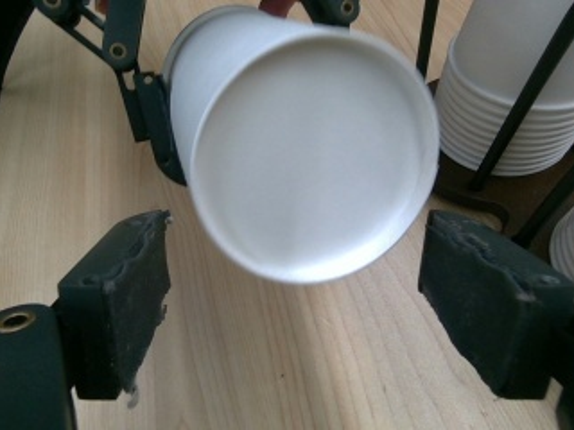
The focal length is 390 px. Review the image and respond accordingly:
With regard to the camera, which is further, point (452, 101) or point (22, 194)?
point (22, 194)

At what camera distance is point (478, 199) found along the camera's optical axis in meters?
0.22

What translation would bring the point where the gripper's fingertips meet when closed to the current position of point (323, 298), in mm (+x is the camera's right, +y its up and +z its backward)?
(17, -37, -92)

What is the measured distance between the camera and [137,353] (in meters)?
0.08

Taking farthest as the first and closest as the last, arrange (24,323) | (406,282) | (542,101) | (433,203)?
1. (433,203)
2. (406,282)
3. (542,101)
4. (24,323)

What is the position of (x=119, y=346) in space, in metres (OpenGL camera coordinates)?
(-0.030, -0.023, -0.067)

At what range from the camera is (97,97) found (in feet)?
1.02

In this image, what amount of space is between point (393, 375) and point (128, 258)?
15.0 cm

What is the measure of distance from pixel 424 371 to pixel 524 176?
121mm

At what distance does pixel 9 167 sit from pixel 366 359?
0.923 feet

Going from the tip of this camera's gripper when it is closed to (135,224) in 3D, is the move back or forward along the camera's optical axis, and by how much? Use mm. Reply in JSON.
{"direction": "back", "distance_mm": 25}

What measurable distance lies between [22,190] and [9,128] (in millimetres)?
75

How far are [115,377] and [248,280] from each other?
146 millimetres

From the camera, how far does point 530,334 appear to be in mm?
69

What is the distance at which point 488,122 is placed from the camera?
0.646ft

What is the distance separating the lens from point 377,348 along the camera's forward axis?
0.19 m

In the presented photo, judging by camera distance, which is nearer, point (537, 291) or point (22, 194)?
point (537, 291)

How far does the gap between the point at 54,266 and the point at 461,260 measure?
230 mm

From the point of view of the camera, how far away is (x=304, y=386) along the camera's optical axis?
182 millimetres

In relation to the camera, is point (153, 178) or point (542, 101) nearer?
point (542, 101)

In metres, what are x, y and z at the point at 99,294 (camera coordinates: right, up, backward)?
(-0.031, -0.013, -0.062)

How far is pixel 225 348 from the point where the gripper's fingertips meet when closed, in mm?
107

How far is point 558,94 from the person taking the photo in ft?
0.57

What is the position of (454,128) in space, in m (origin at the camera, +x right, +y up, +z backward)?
(0.090, 0.047, -0.217)

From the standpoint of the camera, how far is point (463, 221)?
0.10 meters

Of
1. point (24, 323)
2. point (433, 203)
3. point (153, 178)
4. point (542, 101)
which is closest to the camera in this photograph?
point (24, 323)

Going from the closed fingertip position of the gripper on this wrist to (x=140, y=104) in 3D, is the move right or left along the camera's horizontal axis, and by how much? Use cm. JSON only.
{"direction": "left", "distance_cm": 5.1}
